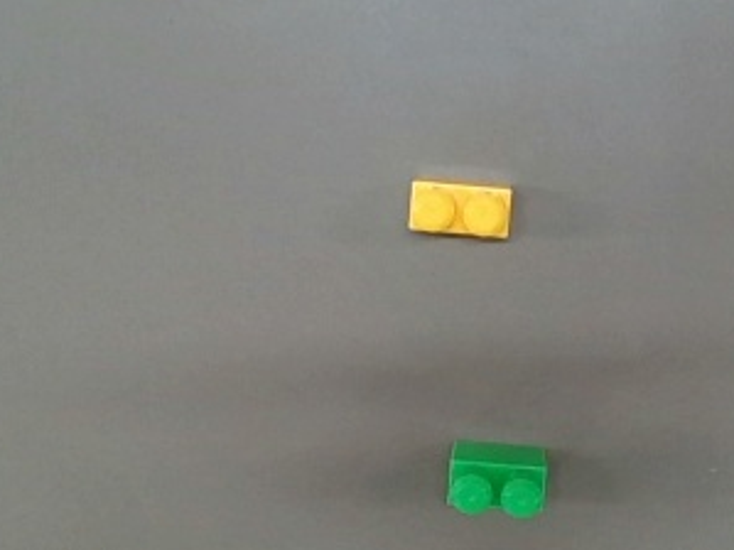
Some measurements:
So how far is the green two-stud brick at x=499, y=482 from the yellow block at x=460, y=209, in centimetres? Digits only. 18.0
Give the true size of the green two-stud brick along its longest axis. Use centimetres. Digits only. 6.4
The green two-stud brick less wide than 2.9 centimeters? nope
